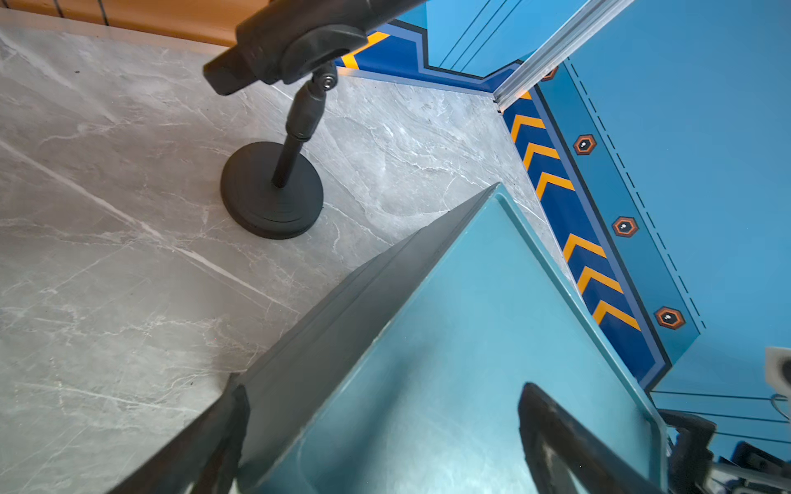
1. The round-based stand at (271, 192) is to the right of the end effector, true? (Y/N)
N
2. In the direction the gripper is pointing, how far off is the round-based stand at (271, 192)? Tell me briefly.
About 24.5 cm.
